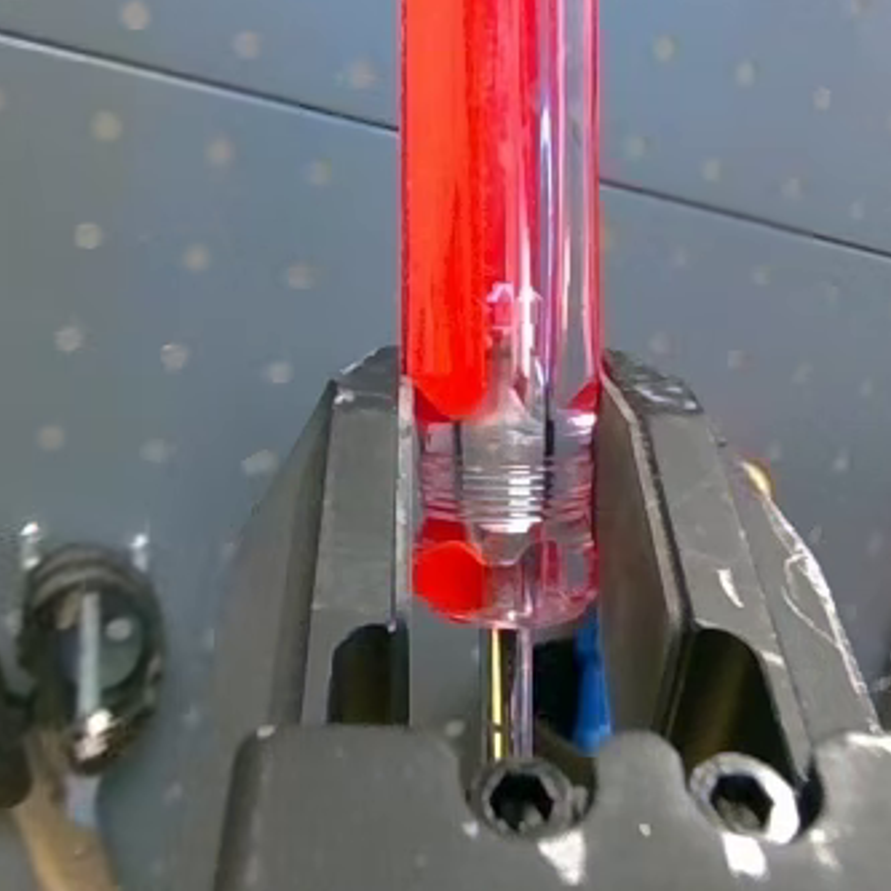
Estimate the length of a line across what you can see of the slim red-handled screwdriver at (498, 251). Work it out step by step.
True size ≈ 2.1 cm
Edge pixels: (402, 251), (598, 251)
Apparent size = 598 - 402 = 196 px
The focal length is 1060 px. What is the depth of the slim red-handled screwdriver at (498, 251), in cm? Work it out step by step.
Depth = focal length · true size / apparent size = 1060 · 2.1 / 196 = 11.4 cm
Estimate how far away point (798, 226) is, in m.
0.283
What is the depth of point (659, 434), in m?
0.102
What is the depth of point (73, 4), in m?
0.218
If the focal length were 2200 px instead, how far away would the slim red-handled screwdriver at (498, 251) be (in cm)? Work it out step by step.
Depth = focal length · true size / apparent size = 2200 · 2.1 / 196 = 23.6 cm
